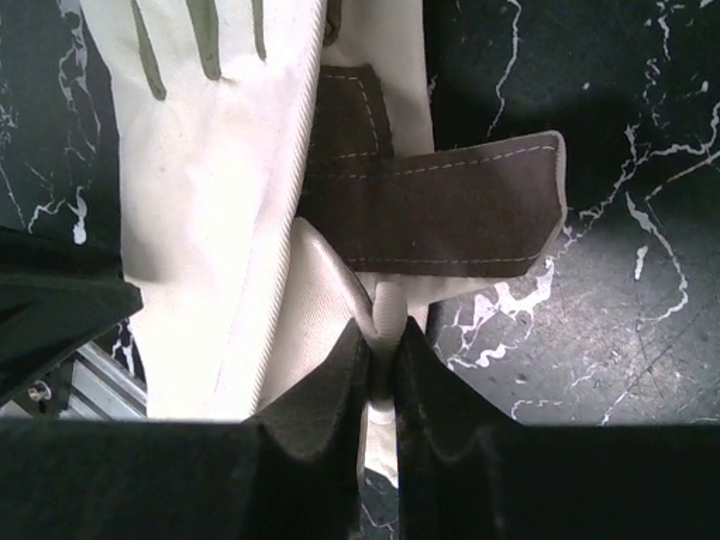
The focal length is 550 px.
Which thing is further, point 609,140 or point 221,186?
point 221,186

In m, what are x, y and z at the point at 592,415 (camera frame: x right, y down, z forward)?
(0.080, 0.050, 0.187)

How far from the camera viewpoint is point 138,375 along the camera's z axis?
12.16 inches

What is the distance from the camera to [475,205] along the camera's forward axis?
16.3 cm

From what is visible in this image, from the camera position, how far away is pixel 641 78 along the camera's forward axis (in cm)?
14.4

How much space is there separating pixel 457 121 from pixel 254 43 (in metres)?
0.067

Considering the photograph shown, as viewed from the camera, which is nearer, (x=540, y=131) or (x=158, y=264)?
(x=540, y=131)

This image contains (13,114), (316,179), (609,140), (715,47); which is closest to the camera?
(715,47)

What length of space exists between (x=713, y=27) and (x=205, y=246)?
0.572ft

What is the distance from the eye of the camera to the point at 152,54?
19.4cm

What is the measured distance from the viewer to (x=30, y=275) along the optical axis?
7.75 inches

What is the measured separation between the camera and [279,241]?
0.155m

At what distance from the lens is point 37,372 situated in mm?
210

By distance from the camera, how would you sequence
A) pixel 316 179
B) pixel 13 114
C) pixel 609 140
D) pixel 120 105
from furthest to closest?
pixel 13 114 > pixel 120 105 > pixel 316 179 > pixel 609 140

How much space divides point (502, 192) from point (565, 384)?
74mm

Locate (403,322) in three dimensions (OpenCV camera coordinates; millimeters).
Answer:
(10, 12, 129)

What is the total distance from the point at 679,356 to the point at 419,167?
0.100 meters

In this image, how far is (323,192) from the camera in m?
0.184

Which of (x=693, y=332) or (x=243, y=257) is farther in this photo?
(x=243, y=257)

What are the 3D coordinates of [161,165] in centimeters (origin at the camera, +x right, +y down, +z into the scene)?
(-7.4, -3.9, 21.0)

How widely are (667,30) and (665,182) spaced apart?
0.041m

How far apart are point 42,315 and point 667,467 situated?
0.707 ft

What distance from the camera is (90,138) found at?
0.848ft
